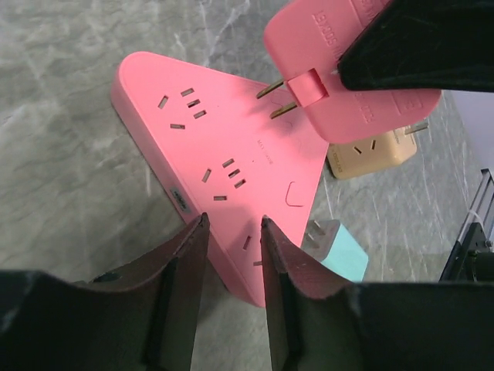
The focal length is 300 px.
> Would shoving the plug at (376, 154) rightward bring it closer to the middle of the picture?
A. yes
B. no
B
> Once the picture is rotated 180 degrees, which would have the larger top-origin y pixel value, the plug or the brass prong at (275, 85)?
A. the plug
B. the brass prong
B
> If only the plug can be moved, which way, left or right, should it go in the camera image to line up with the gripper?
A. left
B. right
A
